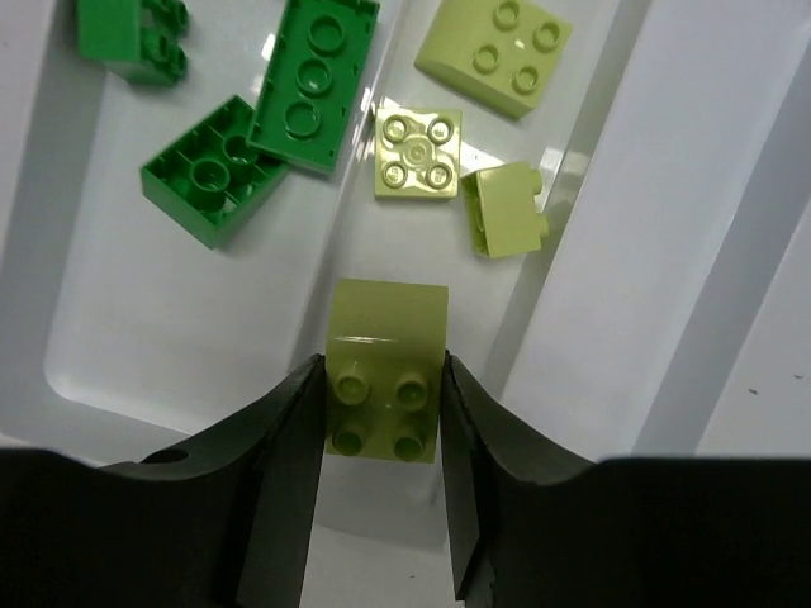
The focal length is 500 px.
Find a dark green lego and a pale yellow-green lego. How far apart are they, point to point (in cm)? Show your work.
Dark green lego: at (209, 183), depth ≈ 18.1 cm
Pale yellow-green lego: at (418, 142), depth ≈ 18.0 cm
Offset in the image plane ≈ 7.8 cm
Depth offset = 18.1 − 18.0 = 0.1 cm
Distance = √(offset in the image plane² + depth offset²) = √(7.8² + 0.1²) = 7.8 cm
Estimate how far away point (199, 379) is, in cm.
21.4
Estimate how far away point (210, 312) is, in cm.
20.9
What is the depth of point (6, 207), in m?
0.167
